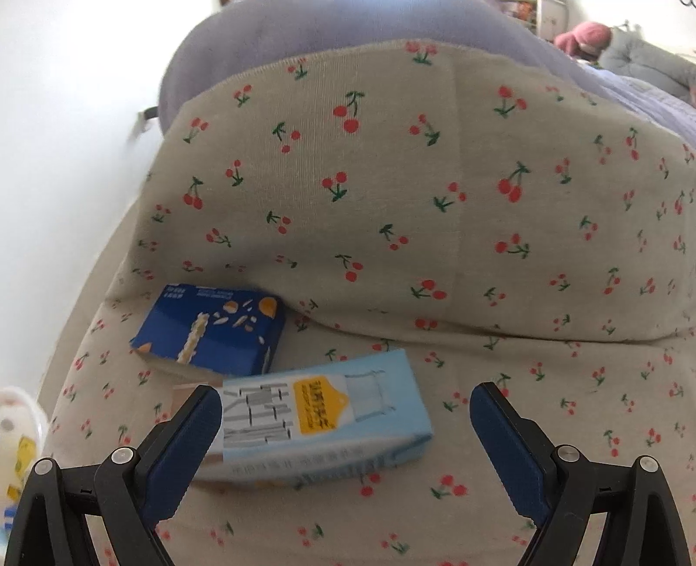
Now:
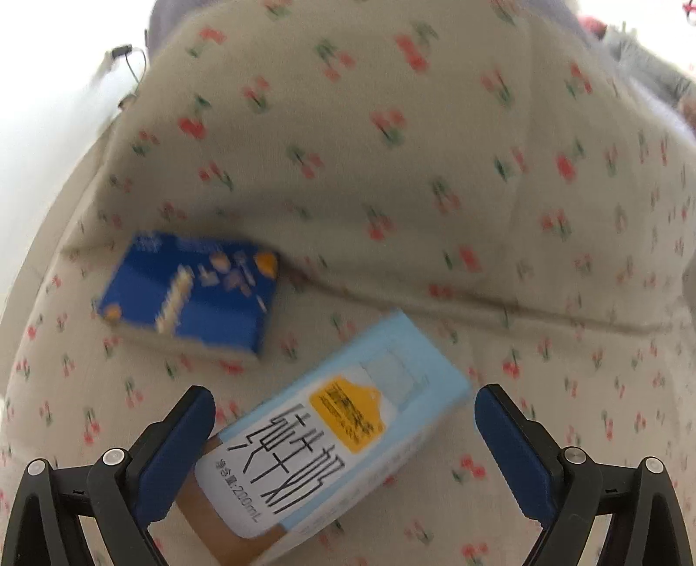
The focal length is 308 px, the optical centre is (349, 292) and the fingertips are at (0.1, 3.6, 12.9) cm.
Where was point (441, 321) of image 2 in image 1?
[426, 349]
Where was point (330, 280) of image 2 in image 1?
[324, 318]
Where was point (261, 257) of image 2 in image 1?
[263, 301]
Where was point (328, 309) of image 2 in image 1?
[324, 344]
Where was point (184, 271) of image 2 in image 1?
[201, 313]
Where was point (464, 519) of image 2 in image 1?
[442, 534]
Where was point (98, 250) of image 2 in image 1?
[136, 299]
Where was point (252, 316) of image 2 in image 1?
[254, 348]
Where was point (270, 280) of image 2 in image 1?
[270, 319]
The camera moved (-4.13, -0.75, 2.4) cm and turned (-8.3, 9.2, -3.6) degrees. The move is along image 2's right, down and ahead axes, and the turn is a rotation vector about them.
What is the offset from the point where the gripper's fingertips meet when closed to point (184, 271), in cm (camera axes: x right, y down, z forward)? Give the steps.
Same point in image 1: (201, 313)
Lens distortion: significant, but it mostly cancels in the depth
With the camera's turn undone = (201, 313) rotated by (8.3, -9.2, 3.6) degrees = (134, 256)
Disparity in x = 134 - 184 = -50 px
Pixels from centre = 134 - 349 = -215 px
Depth = (focal length * move right - pixels from centre * move ahead) / disparity = (308 * (-4.13) - (-215) * 2.4) / (-50) = (-1272.04 - (-516)) / (-50) = -756.04 / (-50) = 15.1 cm
Right of the camera ≈ -9.0 cm
Down from the camera ≈ -1.1 cm
Offset = (right, down, depth) - fingertips = (-9.0, -1.1, 15.1) - (0.1, 3.6, 12.9) = (-9.1, -4.7, 2.2) cm
Is that point where the fingertips would close? no
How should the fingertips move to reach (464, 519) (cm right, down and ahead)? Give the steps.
Same point in image 1: (442, 534)
Lens distortion: too large to triangulate
Depth by eye ≈ 12.5 cm
Right of the camera ≈ 6.3 cm
Down from the camera ≈ 12.4 cm
Offset = (right, down, depth) - fingertips = (6.3, 12.4, 12.5) - (0.1, 3.6, 12.9) = (6.2, 8.8, -0.4) cm
Is that point where the fingertips would close? no
